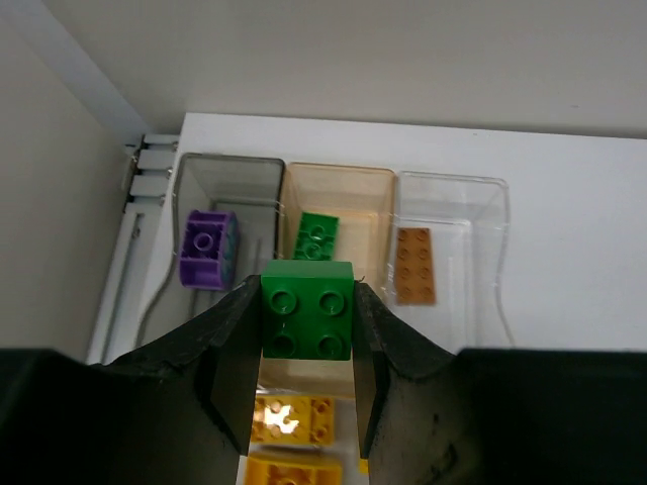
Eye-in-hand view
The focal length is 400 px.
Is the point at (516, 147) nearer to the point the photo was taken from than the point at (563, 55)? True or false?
False
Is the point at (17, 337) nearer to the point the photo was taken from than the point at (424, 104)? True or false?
True
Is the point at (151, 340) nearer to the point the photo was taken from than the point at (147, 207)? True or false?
True
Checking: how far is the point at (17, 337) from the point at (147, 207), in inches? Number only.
5.9
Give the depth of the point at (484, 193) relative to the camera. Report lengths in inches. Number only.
11.9
